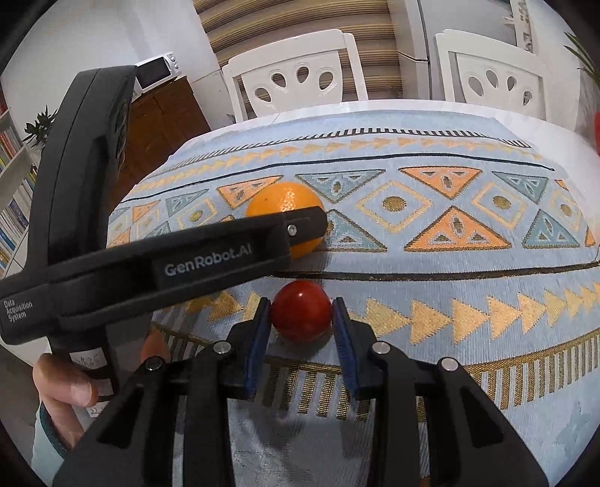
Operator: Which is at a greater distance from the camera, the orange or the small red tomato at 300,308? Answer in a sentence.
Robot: Of the orange and the small red tomato at 300,308, the one sitting further away is the orange.
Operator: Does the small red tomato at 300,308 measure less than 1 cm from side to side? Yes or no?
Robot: No.
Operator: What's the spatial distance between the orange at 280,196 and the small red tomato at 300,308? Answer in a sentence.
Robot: A straight line from the orange at 280,196 to the small red tomato at 300,308 would be 7.4 cm long.
